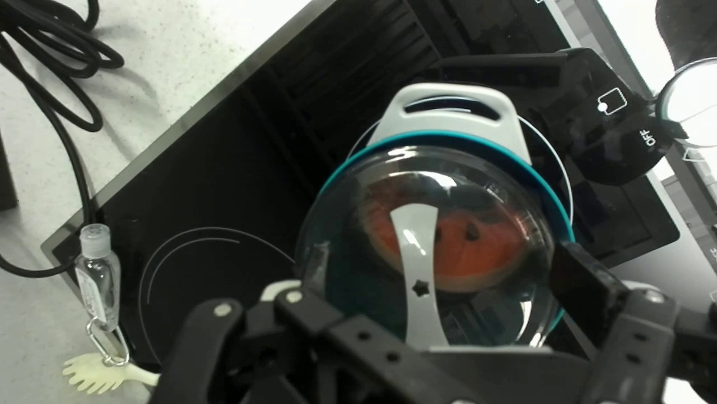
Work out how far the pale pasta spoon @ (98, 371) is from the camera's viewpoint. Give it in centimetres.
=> It's 37.5 cm away.
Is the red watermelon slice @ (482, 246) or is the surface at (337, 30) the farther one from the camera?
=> It would be the surface at (337, 30).
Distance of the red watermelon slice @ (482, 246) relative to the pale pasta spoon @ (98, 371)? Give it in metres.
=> I get 0.383 m.
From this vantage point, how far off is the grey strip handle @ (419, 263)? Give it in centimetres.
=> Maybe 16.0 cm.
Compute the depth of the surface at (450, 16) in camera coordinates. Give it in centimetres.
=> 22.3 cm from the camera.
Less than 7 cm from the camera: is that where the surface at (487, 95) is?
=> No
